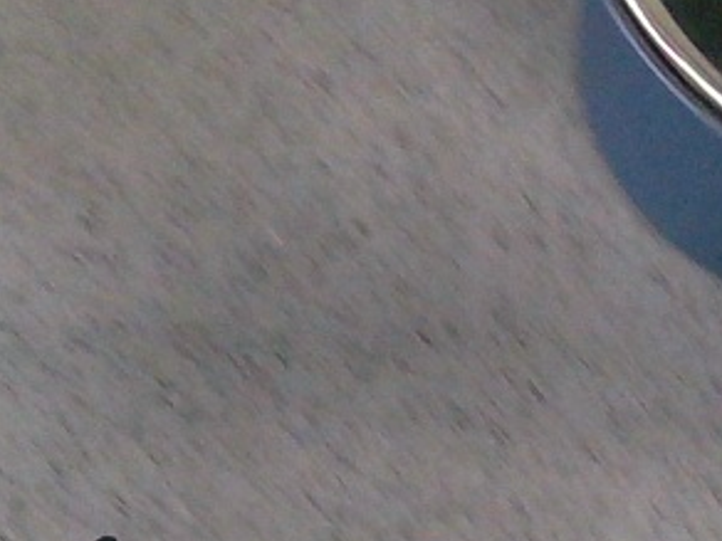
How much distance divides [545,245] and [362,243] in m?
0.051

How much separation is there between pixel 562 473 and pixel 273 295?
3.70 inches

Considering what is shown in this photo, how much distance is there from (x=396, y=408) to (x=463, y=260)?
45 mm

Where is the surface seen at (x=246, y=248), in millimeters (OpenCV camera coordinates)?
(-32, -6, 286)

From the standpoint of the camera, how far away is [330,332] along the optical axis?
0.898 feet

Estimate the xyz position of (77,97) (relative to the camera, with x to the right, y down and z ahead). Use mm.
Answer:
(-86, -52, 310)

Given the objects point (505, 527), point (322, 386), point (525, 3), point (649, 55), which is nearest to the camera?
point (649, 55)

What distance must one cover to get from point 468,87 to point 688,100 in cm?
11.2

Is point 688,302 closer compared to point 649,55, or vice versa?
point 649,55

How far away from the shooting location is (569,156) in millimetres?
277

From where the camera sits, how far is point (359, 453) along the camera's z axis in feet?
0.859

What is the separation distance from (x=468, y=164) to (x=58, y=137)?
4.91 inches

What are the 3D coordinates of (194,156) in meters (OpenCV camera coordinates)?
(-0.049, -0.033, 0.298)

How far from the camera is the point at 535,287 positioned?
26.7cm

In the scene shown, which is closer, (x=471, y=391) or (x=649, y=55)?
(x=649, y=55)

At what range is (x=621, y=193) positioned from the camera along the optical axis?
271 millimetres

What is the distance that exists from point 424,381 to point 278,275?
5.2cm

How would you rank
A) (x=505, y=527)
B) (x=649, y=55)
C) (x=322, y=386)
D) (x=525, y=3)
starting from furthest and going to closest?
(x=525, y=3) → (x=322, y=386) → (x=505, y=527) → (x=649, y=55)

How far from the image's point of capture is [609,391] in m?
0.255

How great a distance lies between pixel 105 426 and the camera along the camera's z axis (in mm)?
277

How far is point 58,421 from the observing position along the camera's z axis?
0.280 m

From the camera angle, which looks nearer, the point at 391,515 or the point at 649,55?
the point at 649,55

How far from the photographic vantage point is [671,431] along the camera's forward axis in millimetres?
249
